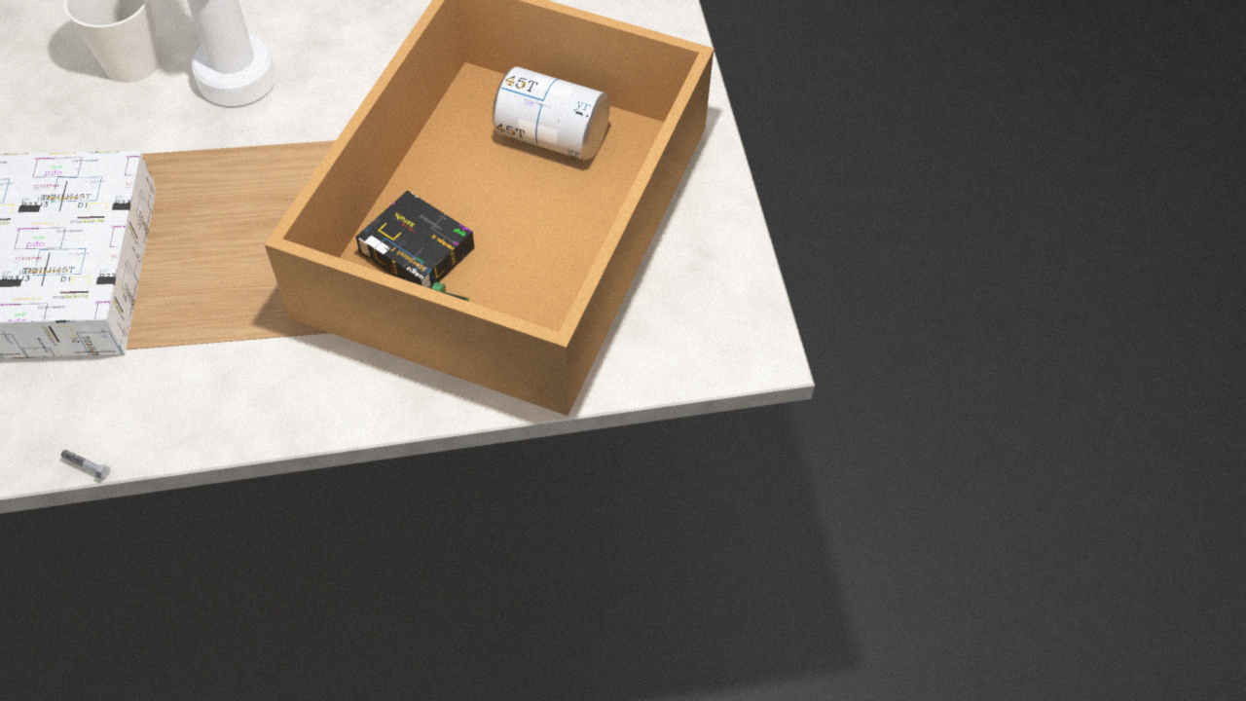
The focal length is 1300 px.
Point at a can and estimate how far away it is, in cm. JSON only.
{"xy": [551, 113], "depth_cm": 135.9}
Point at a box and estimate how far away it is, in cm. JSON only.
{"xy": [415, 241], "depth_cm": 130.7}
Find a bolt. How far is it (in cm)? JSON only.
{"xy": [87, 463], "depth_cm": 118.8}
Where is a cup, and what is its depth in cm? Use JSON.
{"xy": [121, 41], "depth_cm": 140.2}
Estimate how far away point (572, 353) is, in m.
1.171
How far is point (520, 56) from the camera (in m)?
1.446
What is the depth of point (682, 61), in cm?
135.9
